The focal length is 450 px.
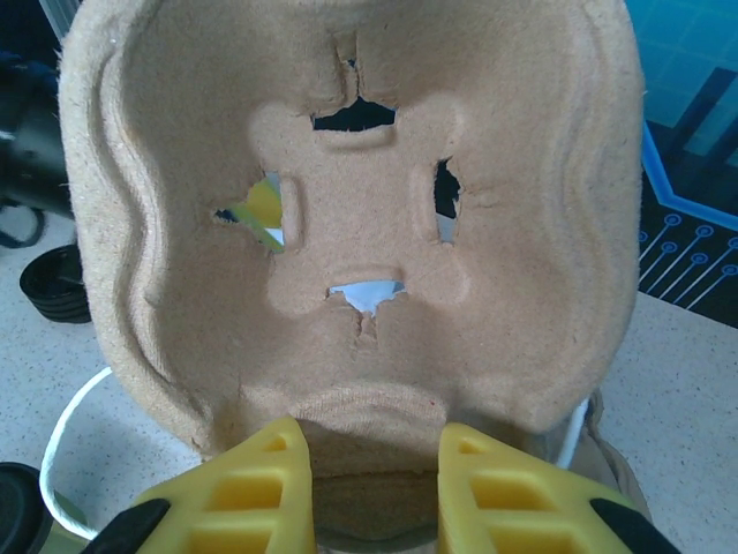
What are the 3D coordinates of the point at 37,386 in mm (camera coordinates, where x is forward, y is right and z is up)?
(489, -365, -114)

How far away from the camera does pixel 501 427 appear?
9.6cm

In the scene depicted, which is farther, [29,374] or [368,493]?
[29,374]

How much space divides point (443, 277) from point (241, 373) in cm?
5.6

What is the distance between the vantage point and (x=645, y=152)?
50.3 centimetres

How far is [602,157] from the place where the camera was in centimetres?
8.1

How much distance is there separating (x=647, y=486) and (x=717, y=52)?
0.433 meters

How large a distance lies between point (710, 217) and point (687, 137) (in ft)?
0.353

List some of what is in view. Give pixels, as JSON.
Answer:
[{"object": "tray", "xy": [369, 277]}]

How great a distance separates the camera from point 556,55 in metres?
0.083

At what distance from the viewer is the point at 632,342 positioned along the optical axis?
0.580 m

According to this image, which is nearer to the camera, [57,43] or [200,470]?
[200,470]

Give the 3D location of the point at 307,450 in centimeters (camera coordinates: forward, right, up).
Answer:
(7.8, -1.1, -2.9)

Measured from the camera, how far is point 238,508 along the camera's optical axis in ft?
0.236

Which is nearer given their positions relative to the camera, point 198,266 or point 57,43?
point 198,266

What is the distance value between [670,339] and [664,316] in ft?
0.119

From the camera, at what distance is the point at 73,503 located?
42.3 centimetres

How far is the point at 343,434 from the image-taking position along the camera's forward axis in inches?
3.47
